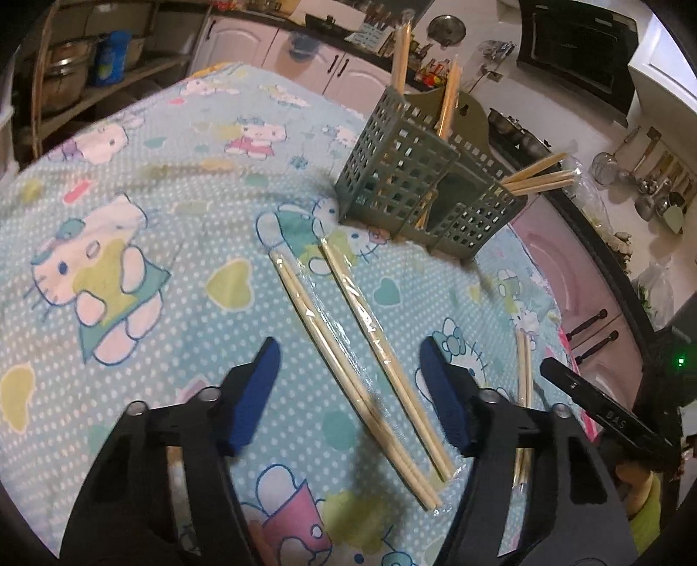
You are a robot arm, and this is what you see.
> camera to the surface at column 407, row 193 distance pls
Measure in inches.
8.8
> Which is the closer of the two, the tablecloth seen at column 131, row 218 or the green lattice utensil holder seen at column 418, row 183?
tablecloth
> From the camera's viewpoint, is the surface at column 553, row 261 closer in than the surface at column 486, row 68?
Yes.
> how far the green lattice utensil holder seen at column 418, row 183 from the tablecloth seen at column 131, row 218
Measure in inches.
8.8
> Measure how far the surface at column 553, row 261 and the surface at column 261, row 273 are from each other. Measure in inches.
26.3
